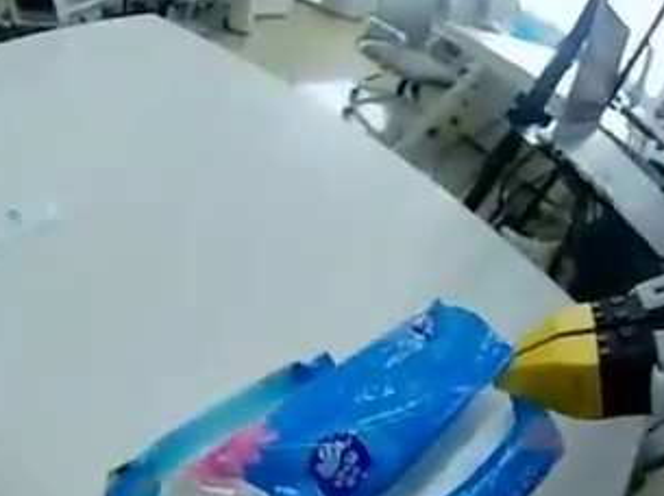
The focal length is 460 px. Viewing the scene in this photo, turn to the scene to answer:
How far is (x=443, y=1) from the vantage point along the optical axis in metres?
2.62

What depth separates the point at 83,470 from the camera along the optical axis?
0.24 metres

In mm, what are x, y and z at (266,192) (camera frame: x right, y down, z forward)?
(-71, -62, 500)

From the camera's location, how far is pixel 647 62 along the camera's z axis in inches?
51.07

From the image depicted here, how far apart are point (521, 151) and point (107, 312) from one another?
809mm

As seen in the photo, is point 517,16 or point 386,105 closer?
point 386,105

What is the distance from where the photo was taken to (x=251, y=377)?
329 millimetres

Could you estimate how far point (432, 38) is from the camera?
8.270ft

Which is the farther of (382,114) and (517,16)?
(517,16)

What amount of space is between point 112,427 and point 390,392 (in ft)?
0.72

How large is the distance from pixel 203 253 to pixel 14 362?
0.19 meters

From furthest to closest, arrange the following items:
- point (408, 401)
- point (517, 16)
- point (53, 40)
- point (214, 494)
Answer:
point (517, 16)
point (53, 40)
point (408, 401)
point (214, 494)

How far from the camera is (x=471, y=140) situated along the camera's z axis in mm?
2714

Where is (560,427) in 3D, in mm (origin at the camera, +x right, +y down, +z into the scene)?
(224, 163, 381)

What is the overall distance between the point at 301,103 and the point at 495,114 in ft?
6.89

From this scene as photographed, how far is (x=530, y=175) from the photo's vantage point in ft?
7.54

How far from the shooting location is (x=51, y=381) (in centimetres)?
27.4

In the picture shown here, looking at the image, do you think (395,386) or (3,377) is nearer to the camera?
(395,386)

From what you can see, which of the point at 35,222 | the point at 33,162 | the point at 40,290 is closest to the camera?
the point at 40,290

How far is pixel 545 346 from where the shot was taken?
0.524 feet

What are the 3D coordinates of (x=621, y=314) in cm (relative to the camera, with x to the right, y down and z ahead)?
(11.3, 2.0, 15.2)

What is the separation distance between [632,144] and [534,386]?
5.603ft

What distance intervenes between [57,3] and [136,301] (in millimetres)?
2250
